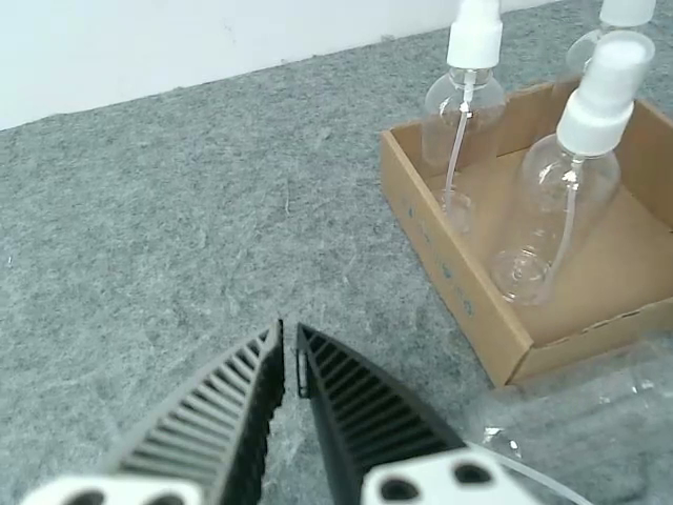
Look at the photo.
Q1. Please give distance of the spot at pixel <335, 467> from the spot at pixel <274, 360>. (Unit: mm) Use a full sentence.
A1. The distance from the spot at pixel <335, 467> to the spot at pixel <274, 360> is 35 mm.

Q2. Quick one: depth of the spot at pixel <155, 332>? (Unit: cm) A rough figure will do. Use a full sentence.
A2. The spot at pixel <155, 332> sits 27 cm from the camera.

